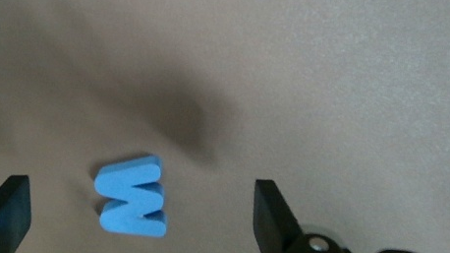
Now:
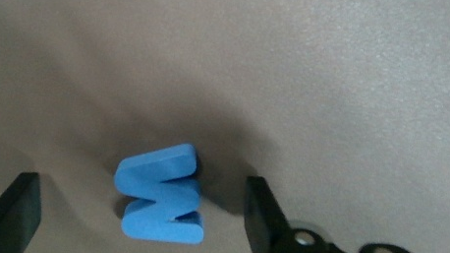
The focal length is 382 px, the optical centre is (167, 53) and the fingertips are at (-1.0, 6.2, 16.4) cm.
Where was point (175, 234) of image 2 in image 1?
[143, 229]
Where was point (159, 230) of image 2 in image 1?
[130, 226]
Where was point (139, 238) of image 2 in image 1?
[113, 232]
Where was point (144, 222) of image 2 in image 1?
[118, 219]
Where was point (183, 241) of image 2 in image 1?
[150, 235]
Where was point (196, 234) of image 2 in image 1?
[160, 229]
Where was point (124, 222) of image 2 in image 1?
[101, 218]
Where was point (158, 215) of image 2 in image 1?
[130, 213]
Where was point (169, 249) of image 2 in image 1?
[139, 240]
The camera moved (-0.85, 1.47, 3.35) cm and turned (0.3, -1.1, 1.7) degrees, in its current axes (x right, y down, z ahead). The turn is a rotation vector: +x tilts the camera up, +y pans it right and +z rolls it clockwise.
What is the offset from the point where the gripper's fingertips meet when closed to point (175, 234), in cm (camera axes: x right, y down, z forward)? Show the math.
Same point in image 1: (143, 229)
Lens distortion: small
Without the rotation = (143, 229) rotated by (-0.3, 1.1, -1.7) degrees = (156, 232)
Disparity in x = 156 - 175 = -19 px
Pixels from centre = 156 - 167 = -11 px
Depth = (focal length * move right - pixels from centre * move ahead) / disparity = (382 * (-0.85) - (-11) * 3.35) / (-19) = (-324.7 - (-36.85)) / (-19) = -287.85 / (-19) = 15.2 cm
Right of the camera = (x - centre x) * depth / focal length = (175 - 167) * 15.2 / 382 = 0.3 cm
Down from the camera = (y - centre y) * depth / focal length = (234 - 53) * 15.2 / 382 = 7.2 cm
From the fingertips = (right, down, depth) - fingertips = (0.3, 7.2, 15.2) - (-1.0, 6.2, 16.4) = (1.3, 1.0, -1.2) cm
Is that point where the fingertips would close? yes
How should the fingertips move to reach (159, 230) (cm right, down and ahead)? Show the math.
Same point in image 1: (130, 226)
Lens distortion: small
Without the rotation = (130, 226) rotated by (-0.3, 1.1, -1.7) degrees = (142, 229)
Disparity in x = 142 - 159 = -17 px
Pixels from centre = 142 - 167 = -25 px
Depth = (focal length * move right - pixels from centre * move ahead) / disparity = (382 * (-0.85) - (-25) * 3.35) / (-17) = (-324.7 - (-83.75)) / (-17) = -240.95 / (-17) = 14.2 cm
Right of the camera = (x - centre x) * depth / focal length = (159 - 167) * 14.2 / 382 = -0.3 cm
Down from the camera = (y - centre y) * depth / focal length = (230 - 53) * 14.2 / 382 = 6.6 cm
From the fingertips = (right, down, depth) - fingertips = (-0.3, 6.6, 14.2) - (-1.0, 6.2, 16.4) = (0.7, 0.4, -2.2) cm
Is that point where the fingertips would close? yes
